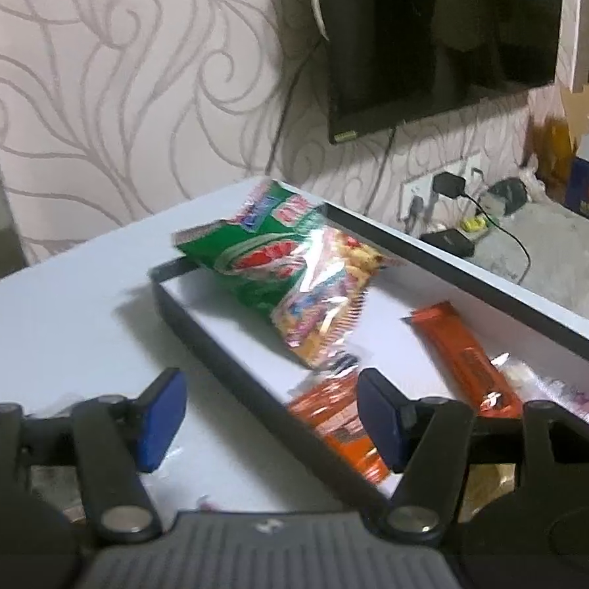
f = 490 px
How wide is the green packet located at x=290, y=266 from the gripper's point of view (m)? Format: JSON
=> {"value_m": 0.109}
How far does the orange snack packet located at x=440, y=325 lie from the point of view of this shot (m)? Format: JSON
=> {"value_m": 0.321}
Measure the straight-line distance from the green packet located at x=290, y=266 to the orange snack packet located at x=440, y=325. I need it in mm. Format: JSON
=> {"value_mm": 112}
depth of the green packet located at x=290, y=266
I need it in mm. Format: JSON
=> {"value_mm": 318}
